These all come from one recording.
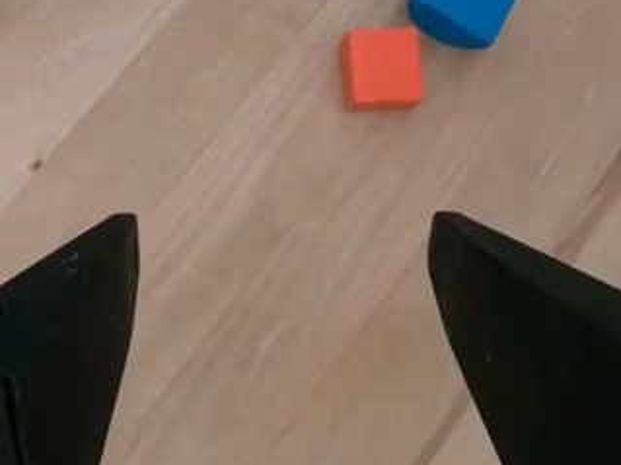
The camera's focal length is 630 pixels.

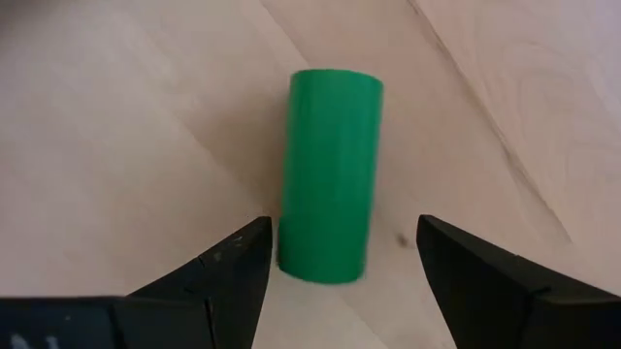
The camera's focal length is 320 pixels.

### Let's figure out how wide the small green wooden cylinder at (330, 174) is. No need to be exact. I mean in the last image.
about 3 cm

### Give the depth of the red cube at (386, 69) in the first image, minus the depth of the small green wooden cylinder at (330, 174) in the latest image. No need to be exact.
16 cm

